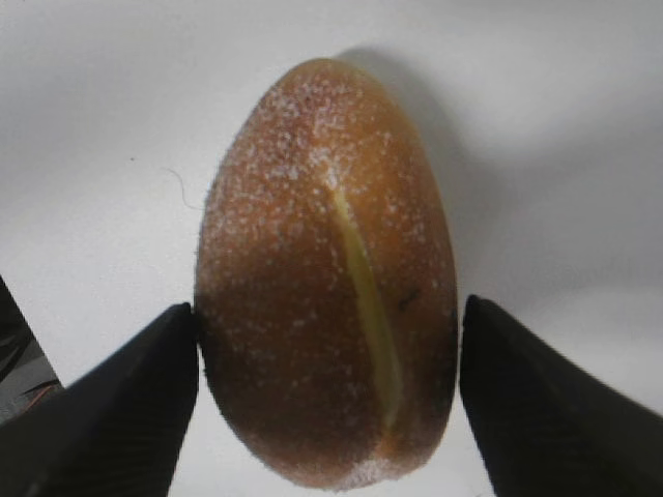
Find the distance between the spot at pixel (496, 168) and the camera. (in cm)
Roughly 14.6cm.
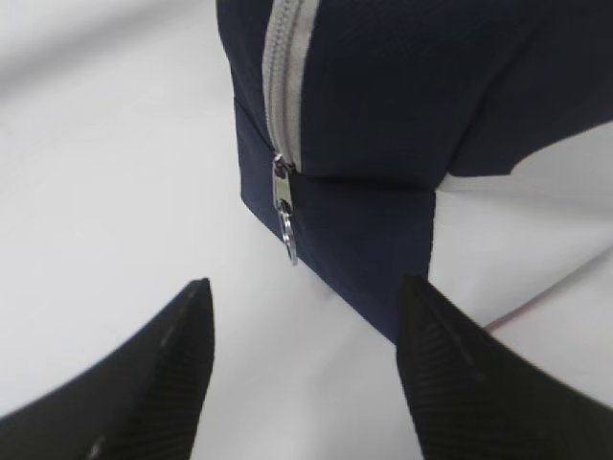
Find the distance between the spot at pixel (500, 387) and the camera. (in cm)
Roughly 7.2cm.
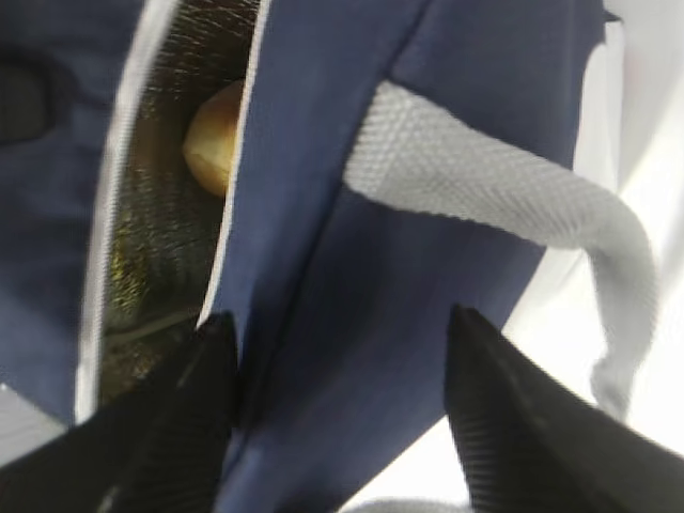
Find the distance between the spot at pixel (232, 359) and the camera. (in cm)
Roughly 11.2cm.
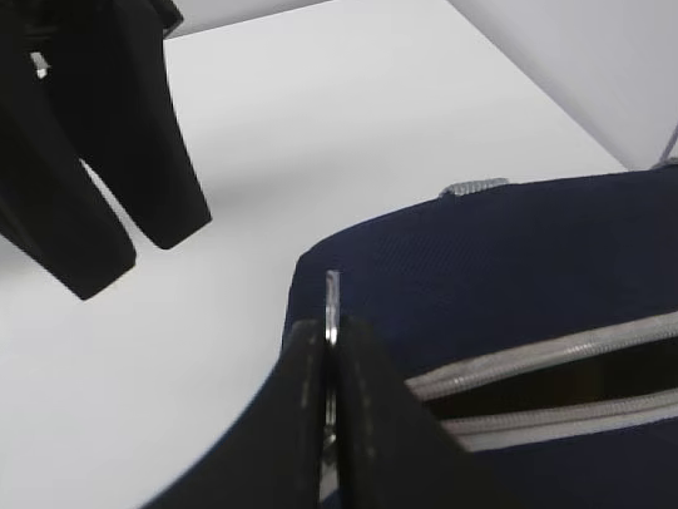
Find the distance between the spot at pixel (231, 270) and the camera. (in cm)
Roughly 48.8cm.
